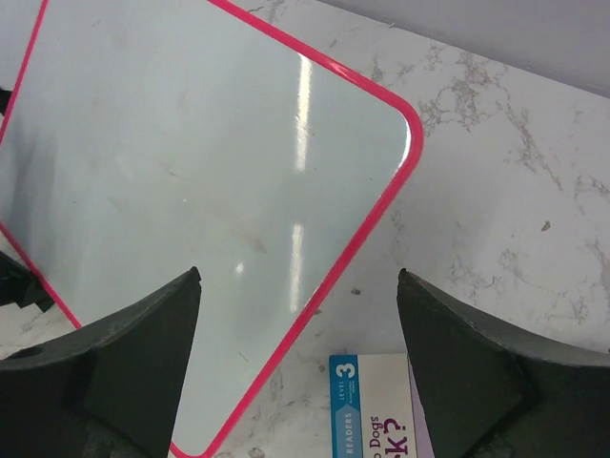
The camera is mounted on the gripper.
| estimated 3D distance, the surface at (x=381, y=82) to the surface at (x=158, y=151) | 10.9 inches |
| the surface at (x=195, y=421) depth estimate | 10.4 inches |
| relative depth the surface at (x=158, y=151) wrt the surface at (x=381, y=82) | -6.3 inches |
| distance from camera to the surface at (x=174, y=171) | 10.4 inches |
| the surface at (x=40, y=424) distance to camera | 2.4 inches |
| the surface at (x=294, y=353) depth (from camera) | 12.6 inches |
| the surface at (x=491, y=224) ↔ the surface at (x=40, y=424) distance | 14.5 inches |
